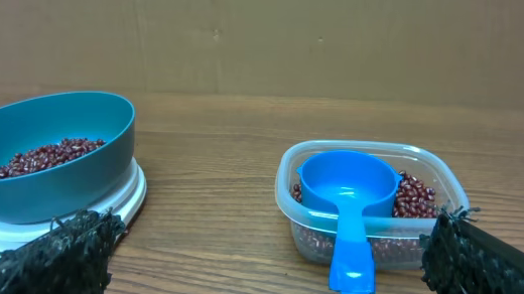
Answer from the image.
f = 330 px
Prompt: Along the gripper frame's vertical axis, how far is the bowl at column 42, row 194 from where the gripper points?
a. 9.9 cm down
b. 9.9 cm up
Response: a

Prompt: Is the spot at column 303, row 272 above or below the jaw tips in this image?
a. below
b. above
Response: a

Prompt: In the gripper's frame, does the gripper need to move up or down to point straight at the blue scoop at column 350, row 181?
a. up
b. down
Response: b

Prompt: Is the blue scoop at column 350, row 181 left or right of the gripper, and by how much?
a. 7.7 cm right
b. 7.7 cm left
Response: a

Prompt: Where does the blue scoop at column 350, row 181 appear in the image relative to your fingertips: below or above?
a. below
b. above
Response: b

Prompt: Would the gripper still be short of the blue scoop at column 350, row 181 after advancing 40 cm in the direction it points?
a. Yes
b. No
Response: b

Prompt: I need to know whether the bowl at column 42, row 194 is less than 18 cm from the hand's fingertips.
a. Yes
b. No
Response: b

